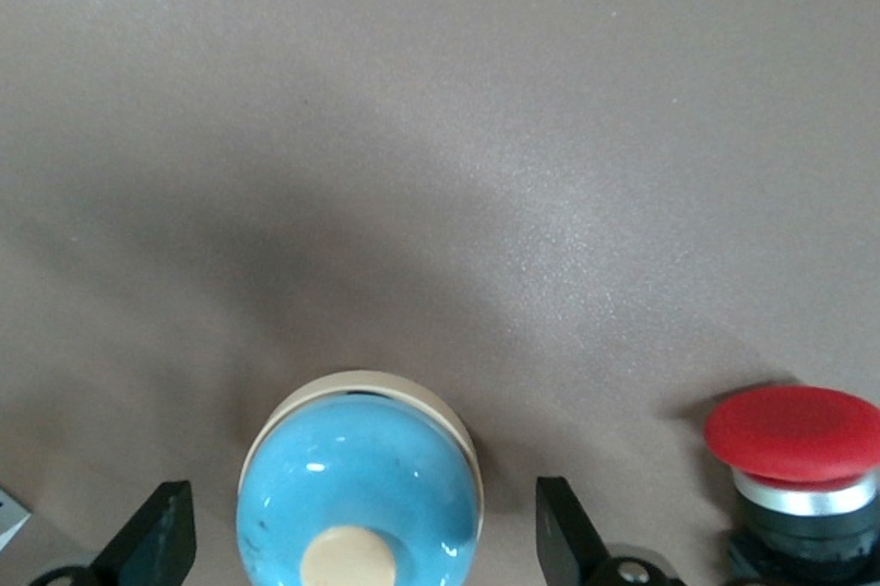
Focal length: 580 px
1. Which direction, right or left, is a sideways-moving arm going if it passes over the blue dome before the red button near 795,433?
Right.
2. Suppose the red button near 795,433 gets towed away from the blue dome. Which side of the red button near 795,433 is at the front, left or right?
Right.
